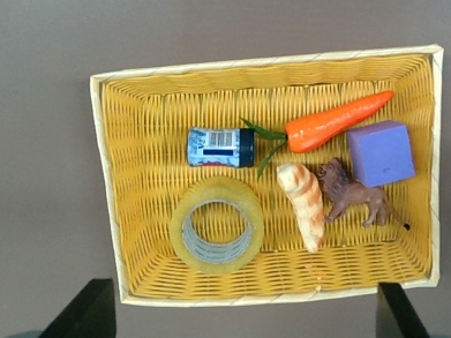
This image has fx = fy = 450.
If a strip of tape covers one side edge of the picture far enough to hide the purple block @ <381, 145> but not the tape, which edge is it on: right or left? right
Which of the tape or the yellow basket @ <147, 110> would leave less free room in a box after being packed? the yellow basket
Sweeping across the image from its right edge, which of the tape or the purple block @ <381, 145> would the gripper draw level with first? the purple block
If the photo were flipped vertically, which side would the yellow basket @ <147, 110> be on, right or left? left
